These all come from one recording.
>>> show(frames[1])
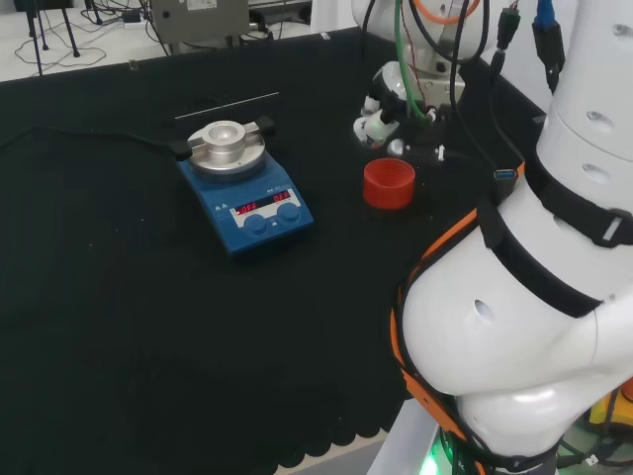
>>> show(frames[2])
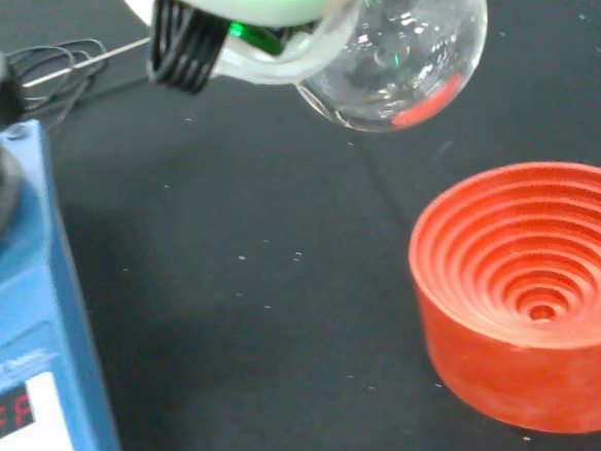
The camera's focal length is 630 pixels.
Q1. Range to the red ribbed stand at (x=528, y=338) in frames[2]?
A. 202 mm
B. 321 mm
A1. A

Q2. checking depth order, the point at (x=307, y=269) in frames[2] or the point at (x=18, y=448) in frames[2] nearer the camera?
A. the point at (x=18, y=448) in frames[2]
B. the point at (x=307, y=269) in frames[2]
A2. A

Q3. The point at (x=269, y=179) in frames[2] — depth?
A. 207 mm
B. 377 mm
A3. B

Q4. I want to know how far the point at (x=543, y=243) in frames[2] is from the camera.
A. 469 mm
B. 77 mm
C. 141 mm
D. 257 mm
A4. D

